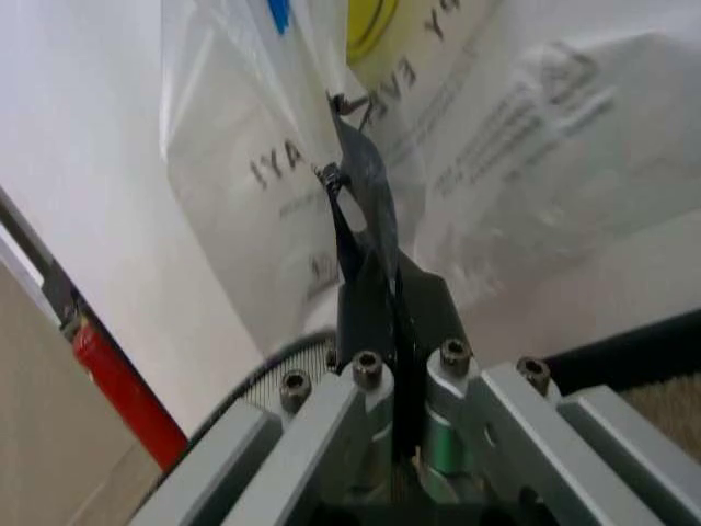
Q1. Range to the red extinguisher near (121, 395)? Roughly is fine.
A1. About 34 inches.

Q2. Any idea how far the spot at pixel (597, 116) is from the red extinguisher near (121, 395)? Roughly is fine.
A2. roughly 39 inches

Q3. The spot at pixel (80, 204) to the spot at pixel (81, 95), how far? Roughly is fine.
A3. Around 7 inches, point to point.

